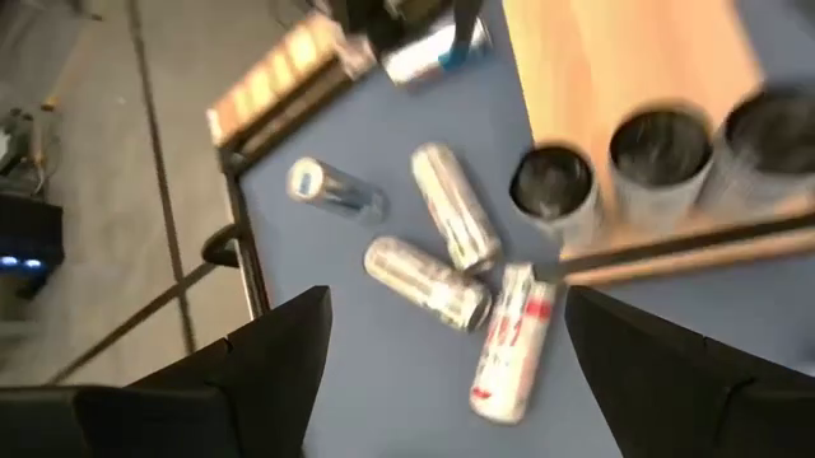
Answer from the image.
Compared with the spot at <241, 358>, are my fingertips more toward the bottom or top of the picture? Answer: Top
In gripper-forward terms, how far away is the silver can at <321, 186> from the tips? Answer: 35.3 centimeters
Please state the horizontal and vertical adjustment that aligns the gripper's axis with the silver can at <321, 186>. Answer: Left by 11.2 centimeters, down by 5.3 centimeters
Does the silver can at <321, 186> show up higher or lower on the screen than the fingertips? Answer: Higher
